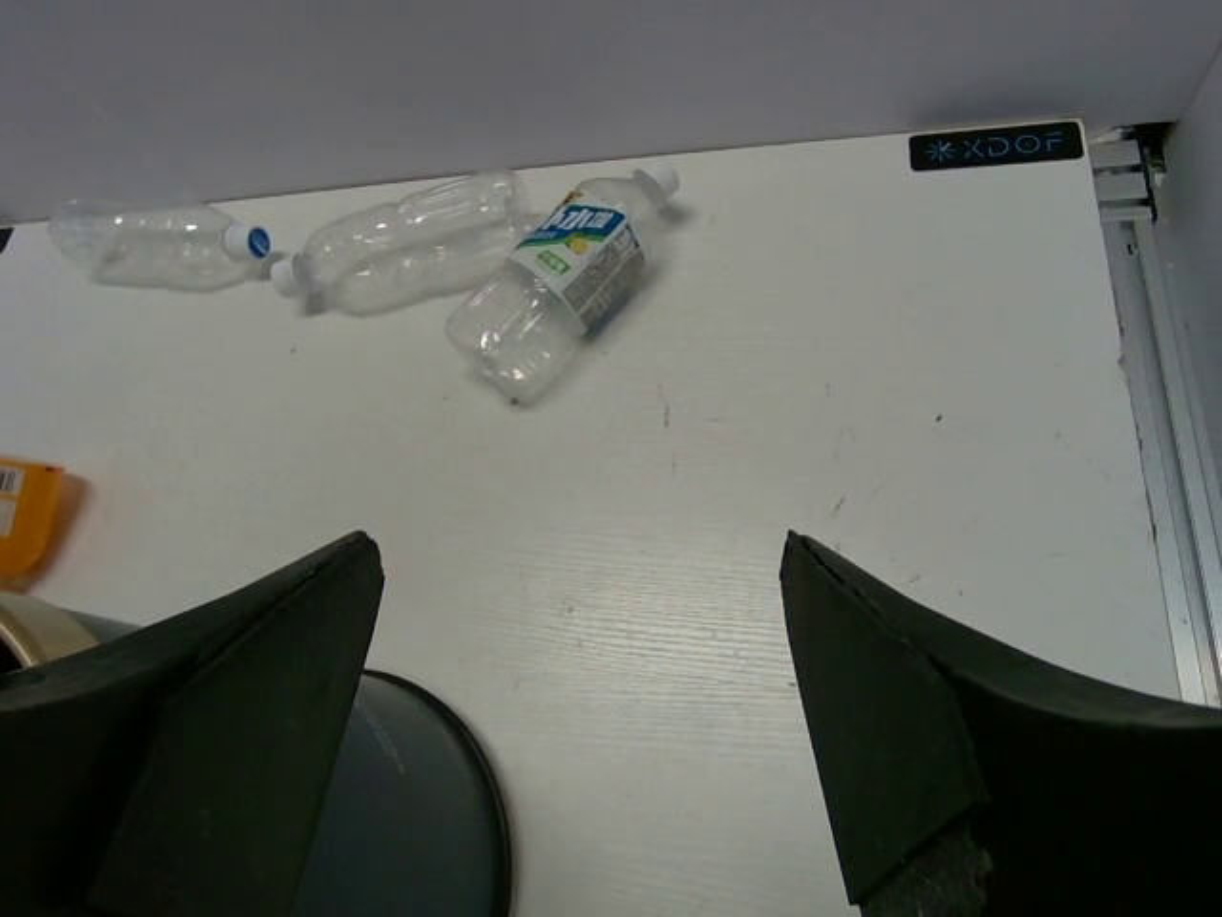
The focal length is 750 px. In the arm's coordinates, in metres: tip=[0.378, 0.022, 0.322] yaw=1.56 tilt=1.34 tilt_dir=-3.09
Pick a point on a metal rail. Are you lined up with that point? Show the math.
Metal rail: at (1144, 383)
Going straight down, the gripper lands at: (735, 729)
Error right in the image: about 0.256 m
Error up in the image: about 0.194 m
Image right, in the arm's axes = (cos(yaw), sin(yaw)) = (cos(1.56), sin(1.56)) = (0.011, 1.000)
Image up, in the arm's axes = (-sin(yaw), cos(yaw)) = (-1.000, 0.011)
Move = error right * image right + error up * image up = 0.256 * (0.011, 1.000) + 0.194 * (-1.000, 0.011) = (-0.191, 0.258) m
Goal = tip + move = (0.378, 0.022) + (-0.191, 0.258) = (0.187, 0.280) m
Distance to move = sqrt((-0.191)^2 + 0.258^2) = 0.321 m
Lined up (within 0.02 m)? 0.321 >= 0.02, so no
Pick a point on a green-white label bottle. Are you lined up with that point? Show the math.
Green-white label bottle: at (562, 272)
Going straight down, the gripper lands at: (735, 729)
Error right in the image: about -0.089 m
Error up in the image: about 0.278 m
Image right, in the arm's axes = (cos(yaw), sin(yaw)) = (cos(1.56), sin(1.56)) = (0.011, 1.000)
Image up, in the arm's axes = (-sin(yaw), cos(yaw)) = (-1.000, 0.011)
Move = error right * image right + error up * image up = -0.089 * (0.011, 1.000) + 0.278 * (-1.000, 0.011) = (-0.279, -0.086) m
Goal = tip + move = (0.378, 0.022) + (-0.279, -0.086) = (0.099, -0.064) m
Distance to move = sqrt((-0.279)^2 + (-0.086)^2) = 0.292 m
Lined up (within 0.02 m)? 0.292 >= 0.02, so no
